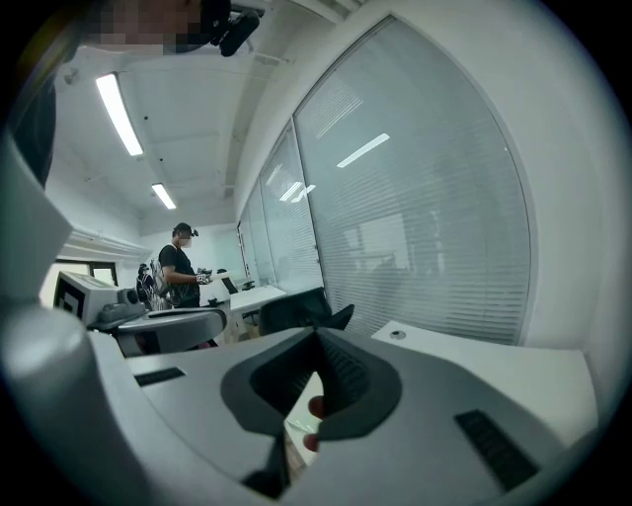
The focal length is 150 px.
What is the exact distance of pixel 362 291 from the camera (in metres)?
0.82

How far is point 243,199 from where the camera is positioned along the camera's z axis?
290.6 cm

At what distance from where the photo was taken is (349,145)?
688 millimetres

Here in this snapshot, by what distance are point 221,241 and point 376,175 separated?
4639mm

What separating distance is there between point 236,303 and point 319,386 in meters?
1.42

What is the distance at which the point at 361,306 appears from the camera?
0.84 m

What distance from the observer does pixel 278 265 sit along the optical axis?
178.5cm

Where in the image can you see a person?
[182,264]

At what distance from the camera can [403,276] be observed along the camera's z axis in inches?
23.95

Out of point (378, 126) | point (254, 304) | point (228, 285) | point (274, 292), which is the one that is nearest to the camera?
point (378, 126)

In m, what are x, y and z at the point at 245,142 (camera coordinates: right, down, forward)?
(-1.424, -2.207, 2.354)

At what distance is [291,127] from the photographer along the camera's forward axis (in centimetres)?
108.1

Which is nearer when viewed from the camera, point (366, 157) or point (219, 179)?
point (366, 157)

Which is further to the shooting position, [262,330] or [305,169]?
[305,169]

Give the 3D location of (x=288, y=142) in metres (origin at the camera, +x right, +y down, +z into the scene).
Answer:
(-0.265, -1.025, 1.162)

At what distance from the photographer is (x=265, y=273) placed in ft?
8.01

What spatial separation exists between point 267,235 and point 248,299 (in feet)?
2.90

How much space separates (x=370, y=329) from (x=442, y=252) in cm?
58.8
